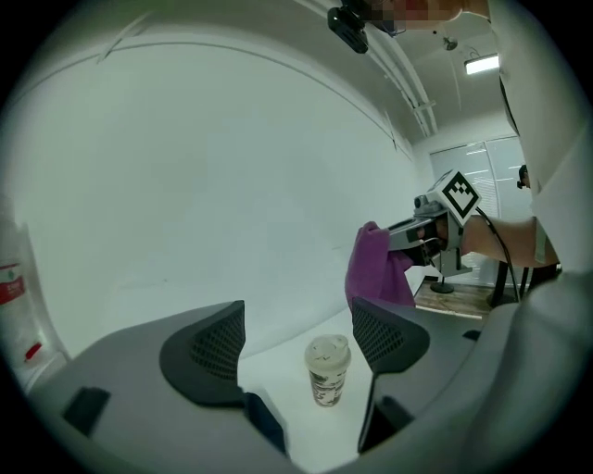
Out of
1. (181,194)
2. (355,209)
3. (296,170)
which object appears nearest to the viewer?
(181,194)

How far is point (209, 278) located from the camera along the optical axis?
371 millimetres

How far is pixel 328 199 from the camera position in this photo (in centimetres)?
64.7

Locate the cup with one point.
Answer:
(326, 371)

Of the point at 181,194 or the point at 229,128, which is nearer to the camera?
the point at 181,194

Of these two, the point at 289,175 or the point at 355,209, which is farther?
the point at 355,209

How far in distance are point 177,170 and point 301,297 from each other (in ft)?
2.045

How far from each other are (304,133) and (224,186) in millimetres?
468

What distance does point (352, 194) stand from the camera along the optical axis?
0.748 metres

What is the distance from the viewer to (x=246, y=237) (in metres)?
0.442

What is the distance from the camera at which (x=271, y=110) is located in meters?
0.502

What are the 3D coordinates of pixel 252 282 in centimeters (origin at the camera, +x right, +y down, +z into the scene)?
(-14.9, 16.1, 44.1)

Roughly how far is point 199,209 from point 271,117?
49.4cm

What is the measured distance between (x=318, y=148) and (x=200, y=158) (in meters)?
0.532

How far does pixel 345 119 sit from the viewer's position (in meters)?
0.794

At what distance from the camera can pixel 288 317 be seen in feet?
1.626

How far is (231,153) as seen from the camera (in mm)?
417

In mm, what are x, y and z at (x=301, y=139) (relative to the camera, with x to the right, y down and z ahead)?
(21, -449, 583)
